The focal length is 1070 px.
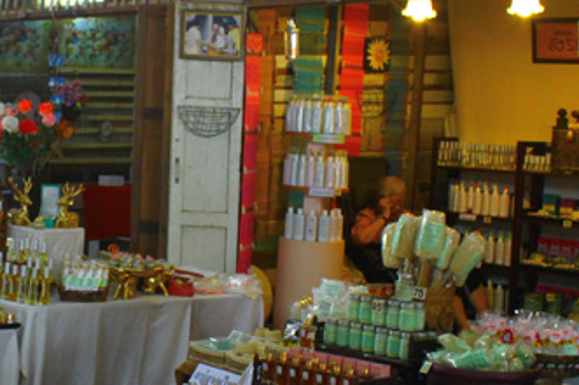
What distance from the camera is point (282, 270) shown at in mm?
9228

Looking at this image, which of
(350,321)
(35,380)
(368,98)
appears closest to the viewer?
(350,321)

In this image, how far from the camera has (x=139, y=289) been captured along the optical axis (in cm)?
635

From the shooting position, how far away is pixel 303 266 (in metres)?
9.09

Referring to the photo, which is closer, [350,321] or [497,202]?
[350,321]

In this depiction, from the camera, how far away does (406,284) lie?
4.78 metres

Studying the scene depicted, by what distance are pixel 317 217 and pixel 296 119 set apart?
86 centimetres

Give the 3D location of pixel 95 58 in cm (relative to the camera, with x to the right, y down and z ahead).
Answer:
(-184, -128, 1001)

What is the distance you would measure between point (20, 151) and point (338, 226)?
289 cm

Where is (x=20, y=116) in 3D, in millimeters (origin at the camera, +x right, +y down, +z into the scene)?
(-1961, -557, 7610)

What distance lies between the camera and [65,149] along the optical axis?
9767mm

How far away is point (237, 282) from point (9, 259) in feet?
5.32

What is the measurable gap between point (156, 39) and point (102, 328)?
3417 mm

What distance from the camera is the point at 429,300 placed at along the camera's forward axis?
185 inches

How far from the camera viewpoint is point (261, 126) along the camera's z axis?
30.6ft

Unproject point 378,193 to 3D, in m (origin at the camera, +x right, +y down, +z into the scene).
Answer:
(0.85, 0.01, 10.57)

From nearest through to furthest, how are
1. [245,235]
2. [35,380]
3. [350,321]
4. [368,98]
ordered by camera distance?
[350,321]
[35,380]
[245,235]
[368,98]

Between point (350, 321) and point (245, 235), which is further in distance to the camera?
point (245, 235)

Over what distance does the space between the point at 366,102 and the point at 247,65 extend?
2196 millimetres

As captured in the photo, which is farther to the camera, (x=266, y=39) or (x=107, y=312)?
(x=266, y=39)

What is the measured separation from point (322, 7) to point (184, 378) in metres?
5.83

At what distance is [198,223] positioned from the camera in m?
8.67

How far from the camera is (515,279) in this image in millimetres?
9761
